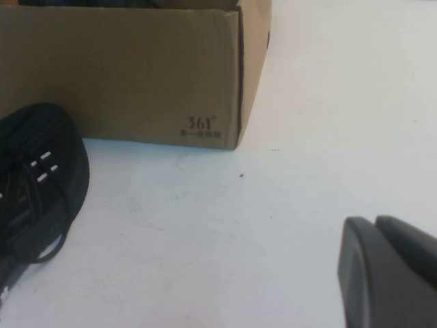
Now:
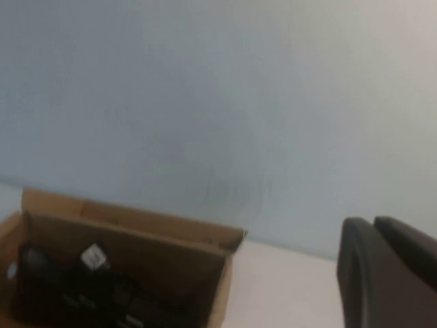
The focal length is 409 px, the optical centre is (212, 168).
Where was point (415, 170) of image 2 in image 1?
out of view
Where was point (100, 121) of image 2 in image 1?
out of view
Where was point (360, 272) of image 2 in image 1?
on the gripper
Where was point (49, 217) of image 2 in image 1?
out of view
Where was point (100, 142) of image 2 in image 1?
out of view
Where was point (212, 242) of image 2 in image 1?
out of view
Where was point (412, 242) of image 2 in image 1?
on the gripper
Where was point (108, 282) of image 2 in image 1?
out of view
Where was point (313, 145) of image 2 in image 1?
out of view
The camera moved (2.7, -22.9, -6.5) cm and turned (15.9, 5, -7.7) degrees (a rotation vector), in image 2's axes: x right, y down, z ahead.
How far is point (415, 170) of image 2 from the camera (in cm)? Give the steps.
Same point in image 1: out of view, so can't triangulate
Depth by eye ≈ 72.8 cm
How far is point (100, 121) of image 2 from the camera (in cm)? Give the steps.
Same point in image 1: out of view, so can't triangulate
Depth by eye ≈ 82.7 cm
